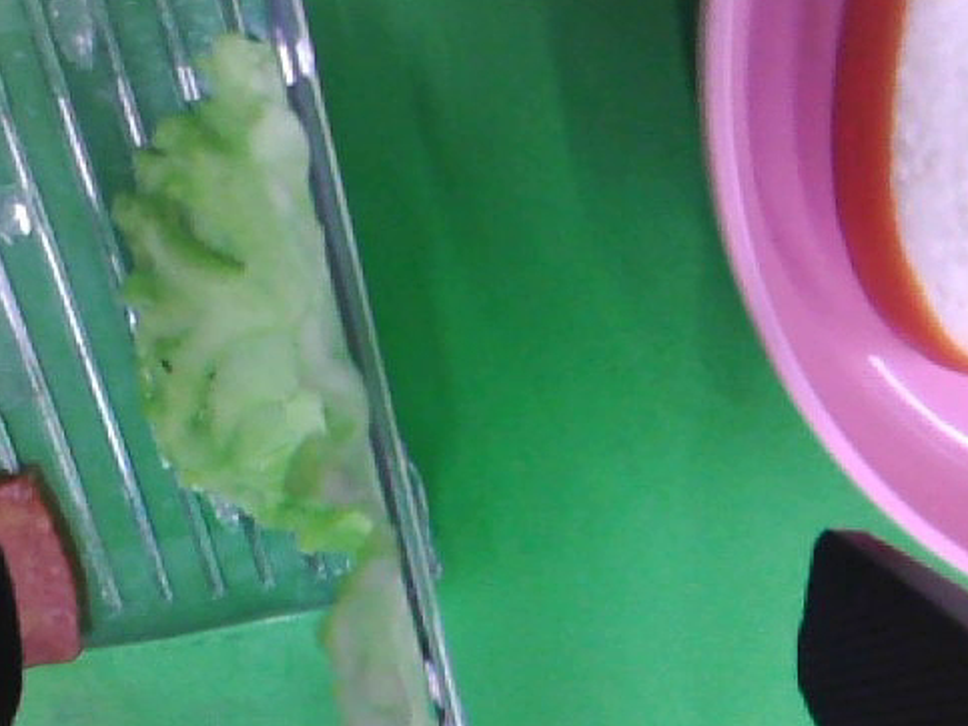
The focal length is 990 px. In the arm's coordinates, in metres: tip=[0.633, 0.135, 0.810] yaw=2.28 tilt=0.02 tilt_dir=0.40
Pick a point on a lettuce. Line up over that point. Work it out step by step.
Lettuce: pixel (255, 400)
Spot straight below the gripper: (406, 364)
Offset right in the image ≈ -0.028 m
Offset up in the image ≈ -0.005 m
Image right, in the arm's axes = (cos(yaw), sin(yaw)) = (cos(2.28), sin(2.28)) = (-0.651, 0.759)
Image up, in the arm's axes = (-sin(yaw), cos(yaw)) = (-0.759, -0.651)
Move = offset right * image right + offset up * image up = -0.028 * (-0.651, 0.759) + (-0.005) * (-0.759, -0.651) = (0.022, -0.018) m
Target = tip + move = (0.633, 0.135) + (0.022, -0.018) = (0.655, 0.117) m
Distance to move = sqrt(0.022^2 + (-0.018)^2) = 0.028 m
Lined up before the move (within 0.02 m)? 0.028 >= 0.02, so no
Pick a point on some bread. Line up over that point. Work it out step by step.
Bread: pixel (944, 69)
Spot straight below the gripper: (406, 364)
Offset right in the image ≈ 0.078 m
Offset up in the image ≈ 0.059 m
Image right, in the arm's axes = (cos(yaw), sin(yaw)) = (cos(2.28), sin(2.28)) = (-0.651, 0.759)
Image up, in the arm's axes = (-sin(yaw), cos(yaw)) = (-0.759, -0.651)
Move = offset right * image right + offset up * image up = 0.078 * (-0.651, 0.759) + 0.059 * (-0.759, -0.651) = (-0.096, 0.021) m
Target = tip + move = (0.633, 0.135) + (-0.096, 0.021) = (0.537, 0.156) m
Distance to move = sqrt((-0.096)^2 + 0.021^2) = 0.098 m
Lined up before the move (within 0.02 m)? 0.098 >= 0.02, so no
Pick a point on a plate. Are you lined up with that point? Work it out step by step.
Plate: pixel (948, 450)
Spot straight below the gripper: (406, 364)
Offset right in the image ≈ 0.096 m
Offset up in the image ≈ -0.006 m
Image right, in the arm's axes = (cos(yaw), sin(yaw)) = (cos(2.28), sin(2.28)) = (-0.651, 0.759)
Image up, in the arm's axes = (-sin(yaw), cos(yaw)) = (-0.759, -0.651)
Move = offset right * image right + offset up * image up = 0.096 * (-0.651, 0.759) + (-0.006) * (-0.759, -0.651) = (-0.058, 0.077) m
Target = tip + move = (0.633, 0.135) + (-0.058, 0.077) = (0.575, 0.212) m
Distance to move = sqrt((-0.058)^2 + 0.077^2) = 0.096 m
Lined up (within 0.02 m)? 0.096 >= 0.02, so no
